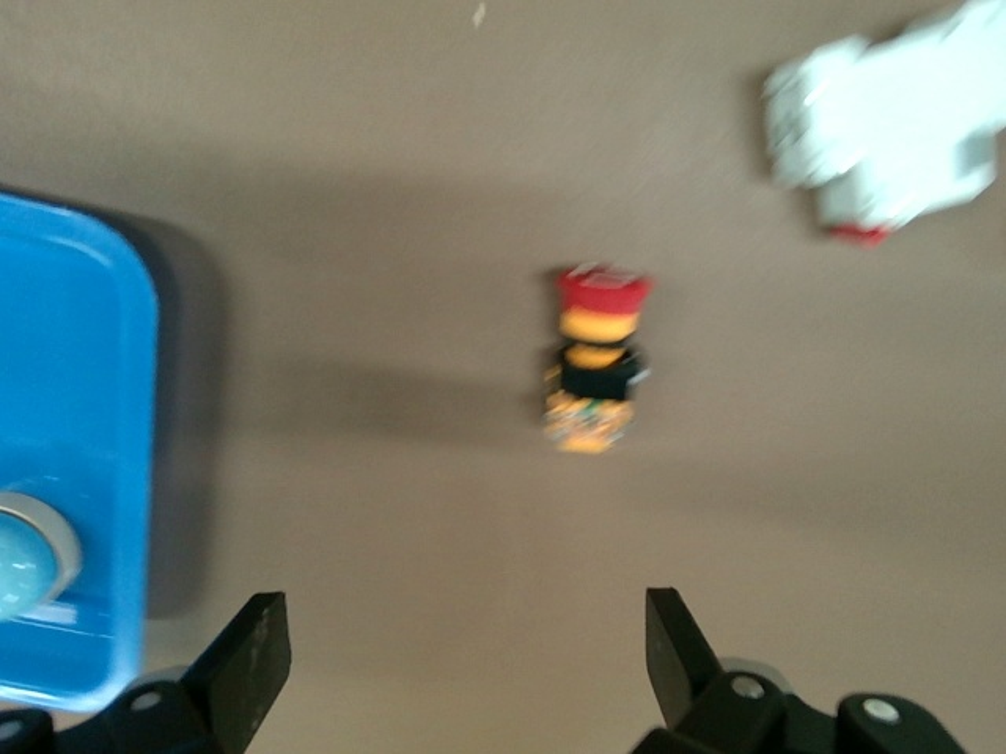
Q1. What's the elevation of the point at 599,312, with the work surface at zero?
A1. 1.2 inches

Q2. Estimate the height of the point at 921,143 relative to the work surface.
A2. 1.3 inches

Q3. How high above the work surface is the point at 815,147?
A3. 1.3 inches

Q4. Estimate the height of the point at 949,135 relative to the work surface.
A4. 1.3 inches

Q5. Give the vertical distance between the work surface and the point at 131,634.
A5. 1.3 inches

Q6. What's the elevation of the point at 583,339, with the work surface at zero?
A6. 1.1 inches

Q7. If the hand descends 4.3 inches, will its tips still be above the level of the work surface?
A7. yes

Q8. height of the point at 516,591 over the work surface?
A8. 0.0 inches

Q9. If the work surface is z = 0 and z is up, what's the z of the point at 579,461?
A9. 0.0 inches

